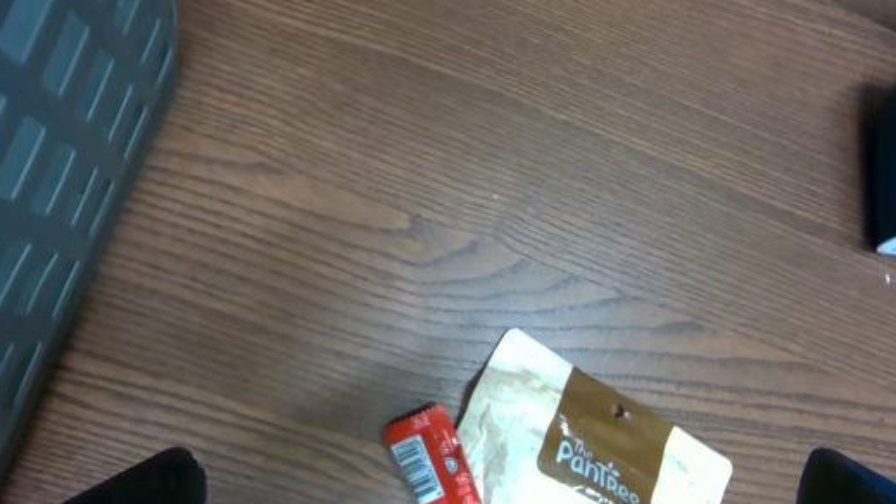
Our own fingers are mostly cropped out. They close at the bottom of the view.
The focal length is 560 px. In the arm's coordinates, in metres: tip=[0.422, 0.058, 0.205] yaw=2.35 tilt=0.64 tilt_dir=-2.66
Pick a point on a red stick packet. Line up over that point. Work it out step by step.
Red stick packet: pixel (422, 437)
Where the gripper would land: (403, 405)
Gap right in the picture: about 0.009 m
Gap up in the picture: about -0.016 m
Picture right, in the arm's axes = (cos(yaw), sin(yaw)) = (cos(2.35), sin(2.35)) = (-0.703, 0.711)
Picture up, in the arm's axes = (-sin(yaw), cos(yaw)) = (-0.711, -0.703)
Move = gap right * picture right + gap up * picture up = 0.009 * (-0.703, 0.711) + (-0.016) * (-0.711, -0.703) = (0.005, 0.018) m
New position = tip + move = (0.422, 0.058) + (0.005, 0.018) = (0.427, 0.076) m
Length of the move = sqrt(0.005^2 + 0.018^2) = 0.019 m
Lined up to begin with (within 0.02 m)? 0.019 < 0.02, so yes
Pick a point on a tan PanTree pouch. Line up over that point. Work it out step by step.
Tan PanTree pouch: pixel (601, 485)
Where the gripper would land: (403, 405)
Gap right in the picture: about 0.100 m
Gap up in the picture: about -0.040 m
Picture right, in the arm's axes = (cos(yaw), sin(yaw)) = (cos(2.35), sin(2.35)) = (-0.703, 0.711)
Picture up, in the arm's axes = (-sin(yaw), cos(yaw)) = (-0.711, -0.703)
Move = gap right * picture right + gap up * picture up = 0.100 * (-0.703, 0.711) + (-0.040) * (-0.711, -0.703) = (-0.042, 0.099) m
New position = tip + move = (0.422, 0.058) + (-0.042, 0.099) = (0.380, 0.157) m
Length of the move = sqrt((-0.042)^2 + 0.099^2) = 0.108 m
Lined up to begin with (within 0.02 m)? 0.108 >= 0.02, so no
